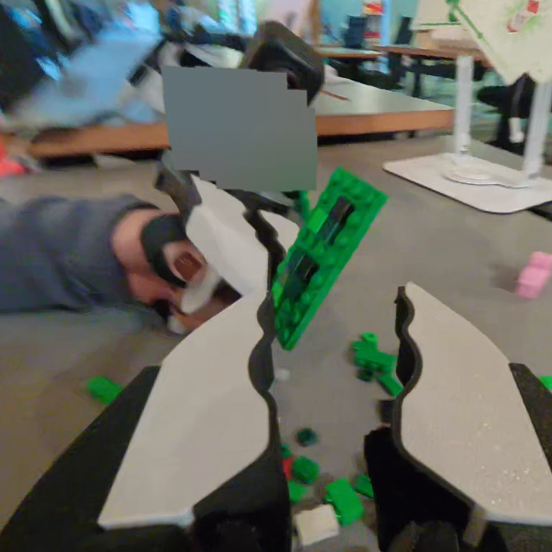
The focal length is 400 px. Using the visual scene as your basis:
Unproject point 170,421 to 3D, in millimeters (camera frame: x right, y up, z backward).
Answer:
(-20, -29, -80)

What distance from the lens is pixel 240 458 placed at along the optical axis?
6.9cm

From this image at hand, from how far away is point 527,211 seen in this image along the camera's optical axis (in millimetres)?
440

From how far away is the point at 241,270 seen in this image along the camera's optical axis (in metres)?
0.162

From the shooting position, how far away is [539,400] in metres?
0.072

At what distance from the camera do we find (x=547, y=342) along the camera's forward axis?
243 millimetres

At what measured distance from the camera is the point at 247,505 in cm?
6.7

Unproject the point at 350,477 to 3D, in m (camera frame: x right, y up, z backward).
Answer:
(0.036, -0.098, -0.176)

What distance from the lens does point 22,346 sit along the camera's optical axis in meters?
0.289

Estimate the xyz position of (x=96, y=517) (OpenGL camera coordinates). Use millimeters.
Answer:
(-28, -38, -63)

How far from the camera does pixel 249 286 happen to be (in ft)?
0.522

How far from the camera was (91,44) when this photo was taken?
6.489ft

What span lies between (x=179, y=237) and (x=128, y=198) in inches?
4.04
